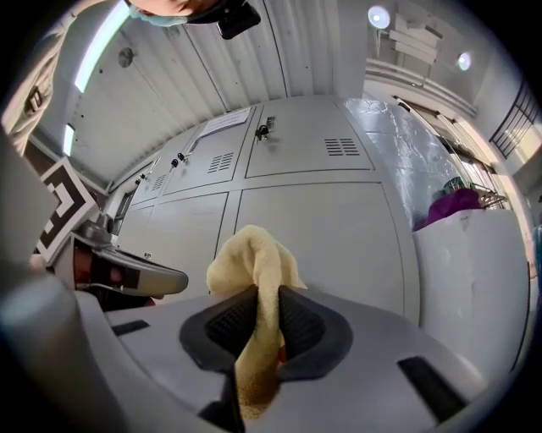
Query: Guess how far the surface at (181, 257) is from the lens. Measure in cm. No need to be exact. Write numbers in words.
Result: Twenty-two centimetres.
Query: Need to know the nearer one: the surface at (334, 228) or the surface at (329, 170).
Result: The surface at (334, 228).
Query: Find the distance between the surface at (279, 302) and the camera. Measure in cm. No need to be exact. Write numbers in words.
Result: Ten centimetres.
Query: Camera-to-surface at (222, 157) range in cm? No need to be exact. Write numbers in words.
Result: Thirty centimetres.
Query: Estimate the distance from the camera to the surface at (284, 242). Measure in cm. No need to be exact. Write numbers in words.
Result: Eighteen centimetres.
Query: what's the real distance the surface at (284, 242) to the surface at (222, 157)
Measure in cm. No need to be exact. Write numbers in words.
Result: Twenty-seven centimetres.
Query: Find the distance between the surface at (271, 261) and the camera. Measure in cm. No need to be exact. Write numbers in words.
Result: Ten centimetres.
Query: distance the surface at (279, 302) and the surface at (271, 261)
Measure in cm. No need to be exact. Write numbers in words.
Result: Four centimetres.
